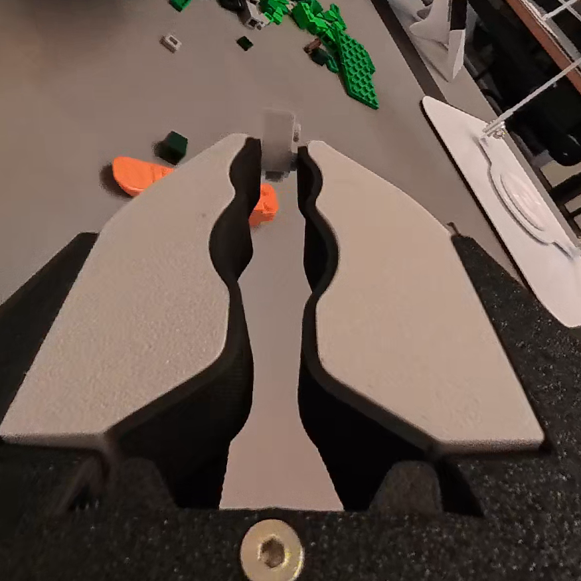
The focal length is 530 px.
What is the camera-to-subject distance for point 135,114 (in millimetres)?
210

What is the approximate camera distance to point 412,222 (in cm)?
9.8

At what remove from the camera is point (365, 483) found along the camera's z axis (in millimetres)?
79

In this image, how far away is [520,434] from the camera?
6.9 centimetres

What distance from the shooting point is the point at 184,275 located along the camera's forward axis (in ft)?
0.283

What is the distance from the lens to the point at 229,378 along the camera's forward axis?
0.243ft

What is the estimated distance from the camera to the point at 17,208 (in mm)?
158

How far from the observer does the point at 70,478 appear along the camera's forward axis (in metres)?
0.064
